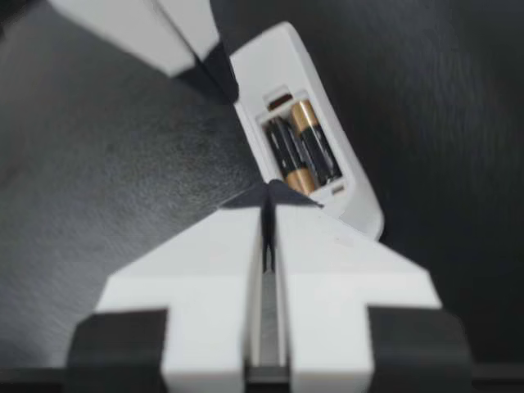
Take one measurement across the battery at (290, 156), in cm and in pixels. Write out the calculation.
Real size: about 1.3 cm
Edges: (277, 162), (300, 152)
Size in pixels = sqrt((300 - 277)^2 + (162 - 152)^2) = 25 px
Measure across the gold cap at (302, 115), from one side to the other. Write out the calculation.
Real size: about 1.2 cm
Edges: (293, 120), (314, 111)
Size in pixels = sqrt((314 - 293)^2 + (120 - 111)^2) = 23 px
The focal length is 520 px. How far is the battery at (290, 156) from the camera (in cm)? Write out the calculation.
Distance = focal length * real size / size in pixels = 520 * 1.3 / 25 = 27.0 cm
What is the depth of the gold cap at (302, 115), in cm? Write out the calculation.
Distance = focal length * real size / size in pixels = 520 * 1.2 / 23 = 27.1 cm
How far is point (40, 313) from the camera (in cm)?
34.2
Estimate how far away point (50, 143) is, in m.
0.381
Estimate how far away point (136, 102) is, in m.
0.358
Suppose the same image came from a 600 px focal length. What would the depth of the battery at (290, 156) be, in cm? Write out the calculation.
Distance = focal length * real size / size in pixels = 600 * 1.3 / 25 = 31.2 cm
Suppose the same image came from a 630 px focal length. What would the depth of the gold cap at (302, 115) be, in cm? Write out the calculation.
Distance = focal length * real size / size in pixels = 630 * 1.2 / 23 = 32.9 cm
